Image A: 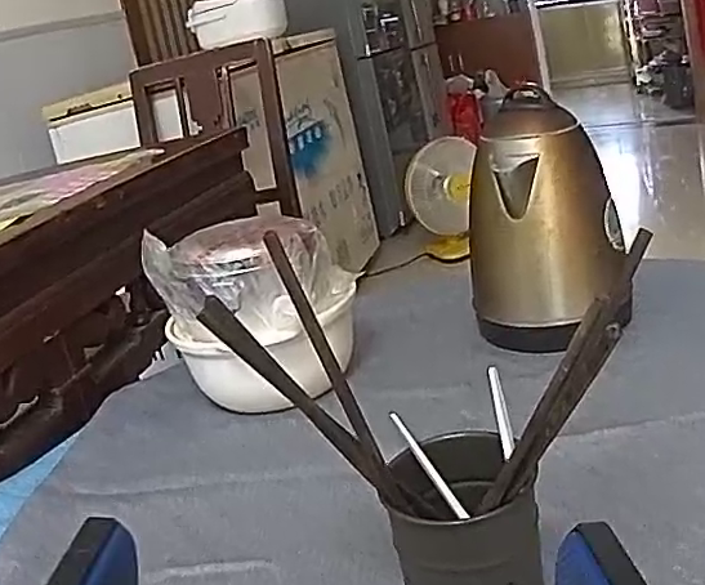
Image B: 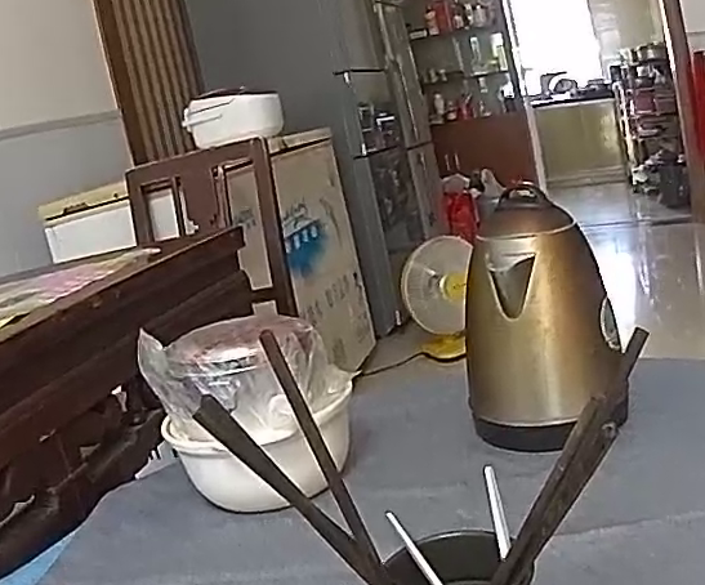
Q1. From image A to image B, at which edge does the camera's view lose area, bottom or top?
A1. Bottom

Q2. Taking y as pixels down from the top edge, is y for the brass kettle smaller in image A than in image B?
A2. Yes

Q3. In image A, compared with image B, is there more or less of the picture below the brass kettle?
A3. More

